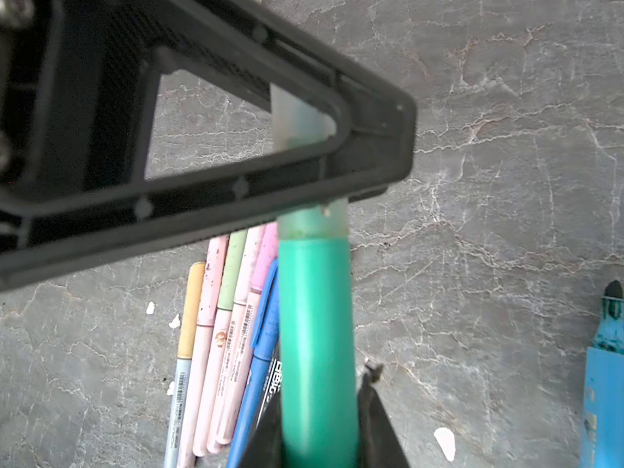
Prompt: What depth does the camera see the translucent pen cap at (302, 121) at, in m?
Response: 0.071

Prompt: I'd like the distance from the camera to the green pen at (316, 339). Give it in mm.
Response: 73

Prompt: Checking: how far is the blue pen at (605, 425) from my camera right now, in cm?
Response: 14.0

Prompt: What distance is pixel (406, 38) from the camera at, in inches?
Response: 8.9

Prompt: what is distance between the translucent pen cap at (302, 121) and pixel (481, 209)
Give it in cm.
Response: 14.5

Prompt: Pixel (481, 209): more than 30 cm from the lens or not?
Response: no

